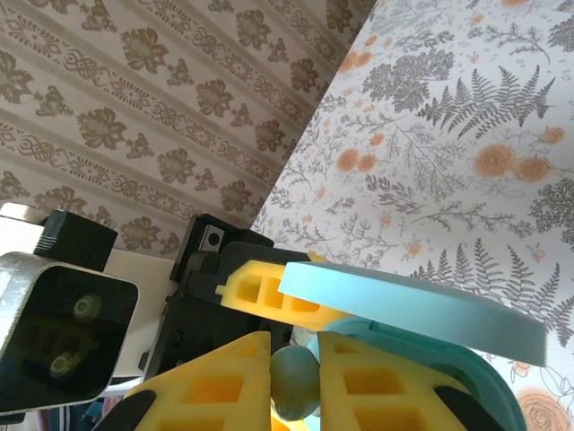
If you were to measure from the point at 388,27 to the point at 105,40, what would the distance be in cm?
46.1

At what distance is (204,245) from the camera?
0.541ft

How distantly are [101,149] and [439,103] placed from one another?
517mm

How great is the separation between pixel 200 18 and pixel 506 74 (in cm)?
46.5

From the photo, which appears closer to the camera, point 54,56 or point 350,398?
point 350,398

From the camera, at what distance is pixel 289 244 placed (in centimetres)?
58.1

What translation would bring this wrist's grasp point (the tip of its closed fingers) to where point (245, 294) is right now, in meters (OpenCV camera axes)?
(-0.018, -0.005, 0.040)

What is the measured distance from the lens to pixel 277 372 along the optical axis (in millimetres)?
83

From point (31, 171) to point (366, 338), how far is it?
1.964 ft

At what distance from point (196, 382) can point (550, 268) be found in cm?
35.7

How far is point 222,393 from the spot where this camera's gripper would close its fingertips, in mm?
26

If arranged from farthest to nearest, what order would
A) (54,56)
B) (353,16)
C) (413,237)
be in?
(353,16)
(54,56)
(413,237)

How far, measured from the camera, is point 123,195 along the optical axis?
0.604 metres

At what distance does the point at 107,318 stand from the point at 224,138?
0.584m

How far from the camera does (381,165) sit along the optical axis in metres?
0.503

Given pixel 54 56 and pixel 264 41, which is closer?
pixel 54 56

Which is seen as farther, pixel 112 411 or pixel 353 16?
pixel 353 16

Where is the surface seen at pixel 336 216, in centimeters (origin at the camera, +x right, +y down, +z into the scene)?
(7.1, 0.2, 52.9)

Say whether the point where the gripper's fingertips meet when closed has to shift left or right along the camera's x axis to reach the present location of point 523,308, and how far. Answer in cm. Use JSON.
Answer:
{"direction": "right", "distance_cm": 21.5}

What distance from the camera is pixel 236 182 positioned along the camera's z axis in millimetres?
714

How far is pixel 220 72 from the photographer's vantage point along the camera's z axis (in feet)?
2.042

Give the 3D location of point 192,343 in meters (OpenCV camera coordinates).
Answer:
(-0.042, 0.055, 0.151)

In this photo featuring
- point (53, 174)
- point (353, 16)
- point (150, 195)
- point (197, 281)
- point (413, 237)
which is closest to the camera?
point (197, 281)

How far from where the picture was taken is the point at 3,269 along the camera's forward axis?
0.100 meters

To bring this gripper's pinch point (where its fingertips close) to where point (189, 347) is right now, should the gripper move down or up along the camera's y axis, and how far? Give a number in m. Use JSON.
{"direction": "down", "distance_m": 0.022}

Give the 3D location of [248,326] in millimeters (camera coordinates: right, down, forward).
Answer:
(-20, 54, 171)

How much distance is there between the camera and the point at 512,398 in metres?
0.081
